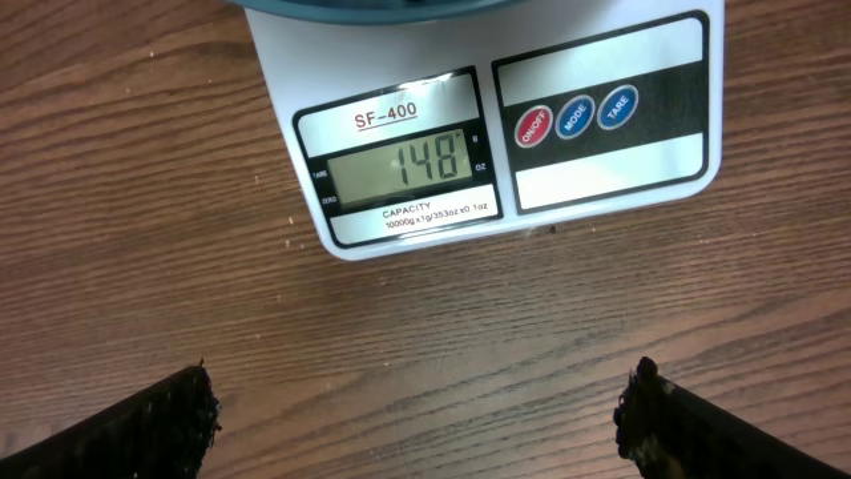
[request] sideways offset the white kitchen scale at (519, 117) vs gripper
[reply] 3.3 centimeters to the right
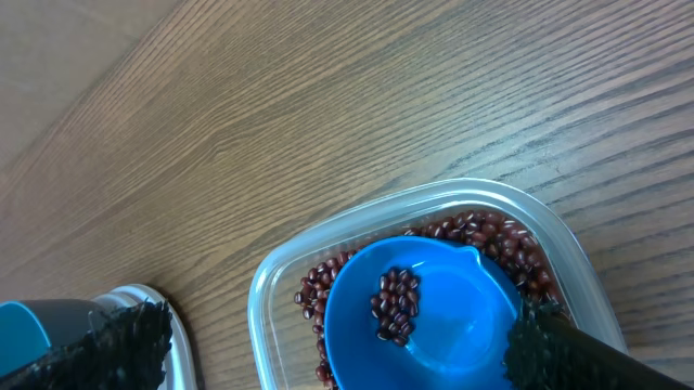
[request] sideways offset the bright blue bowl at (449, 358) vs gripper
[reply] 5.3 centimeters to the right
